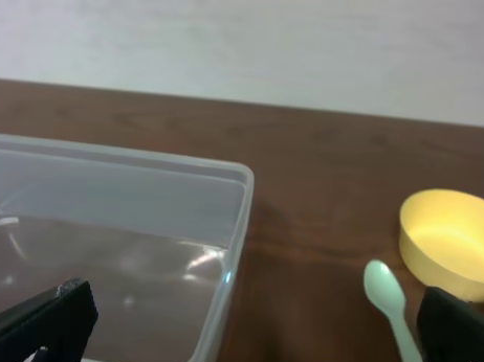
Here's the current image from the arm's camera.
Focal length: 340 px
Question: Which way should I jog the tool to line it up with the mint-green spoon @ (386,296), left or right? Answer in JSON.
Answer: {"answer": "right"}

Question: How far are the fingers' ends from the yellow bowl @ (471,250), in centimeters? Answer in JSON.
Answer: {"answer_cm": 35.0}

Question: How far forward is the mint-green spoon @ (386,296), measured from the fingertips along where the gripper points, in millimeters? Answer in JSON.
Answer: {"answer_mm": 163}

